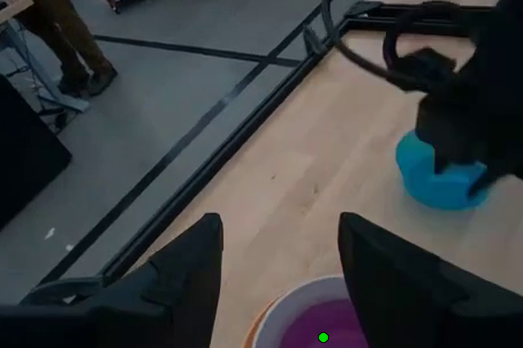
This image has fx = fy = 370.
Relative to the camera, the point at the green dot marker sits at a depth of 33.9 cm.
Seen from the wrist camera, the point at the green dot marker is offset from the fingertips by 5.6 cm right.
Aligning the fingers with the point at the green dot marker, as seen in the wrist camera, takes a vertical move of 20.6 cm down.
